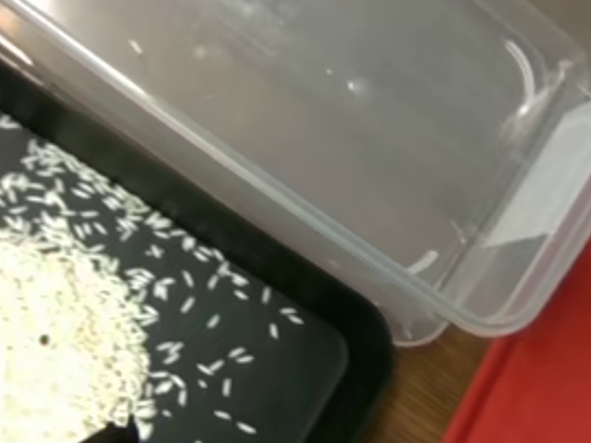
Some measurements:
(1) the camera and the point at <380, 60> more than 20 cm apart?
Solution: yes
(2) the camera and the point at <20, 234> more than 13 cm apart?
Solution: yes
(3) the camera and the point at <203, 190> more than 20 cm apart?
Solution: yes
